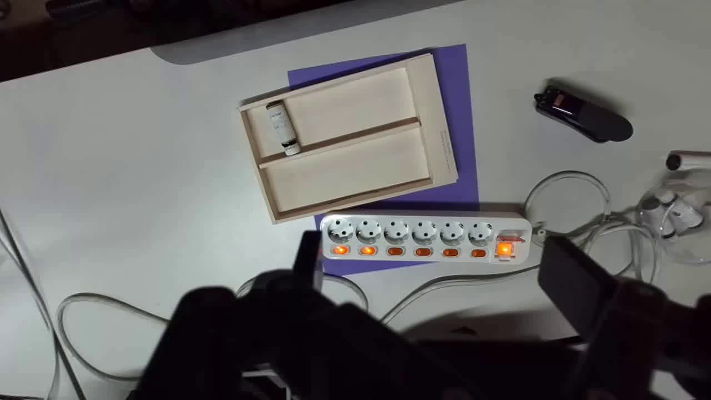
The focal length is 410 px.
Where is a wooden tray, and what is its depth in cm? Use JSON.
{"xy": [432, 119], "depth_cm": 58.7}
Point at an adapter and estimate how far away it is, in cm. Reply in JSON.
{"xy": [424, 240], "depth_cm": 61.9}
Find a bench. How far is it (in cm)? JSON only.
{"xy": [166, 184], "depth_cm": 62.3}
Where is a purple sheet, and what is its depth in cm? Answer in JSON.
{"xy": [464, 134], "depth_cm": 60.4}
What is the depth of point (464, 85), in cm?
58.6
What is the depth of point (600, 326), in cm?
9.3
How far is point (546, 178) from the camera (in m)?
0.624
